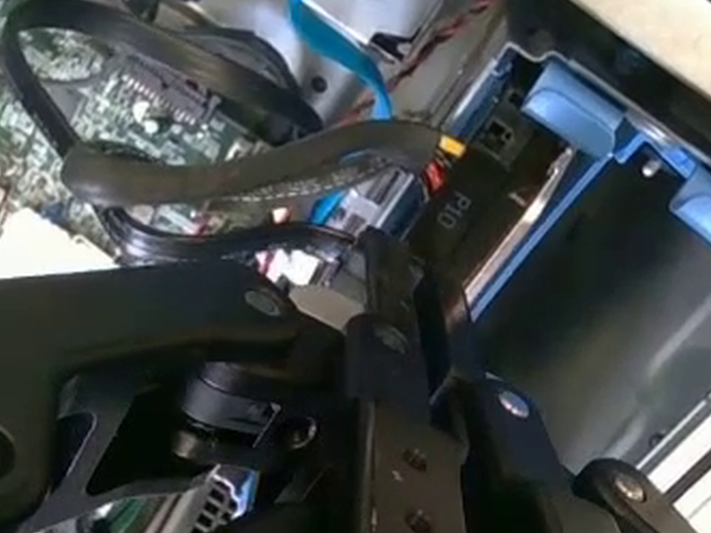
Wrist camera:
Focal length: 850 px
### Distance of the spot at (622, 127) from the lens? Roughly is fine.
6 inches.

### Tell me how far into the scene the spot at (270, 345) sits, measured from the camera. Roughly is fine.
4 inches.

### What depth would a depth sensor at the camera report for the spot at (600, 294)? Roughly is fine.
9 inches.

### Tell me the distance from the viewpoint to the spot at (433, 148). Roughly is fine.
6 inches.

### I want to know how far the spot at (647, 313) is from the camera. Roughly is fine.
8 inches.

### Answer this for the image: the spot at (647, 48) closer to the camera than the spot at (634, 418)?
Yes.

### Please give distance of the spot at (600, 294) from the spot at (647, 48). Roughly is fine.
5 inches.

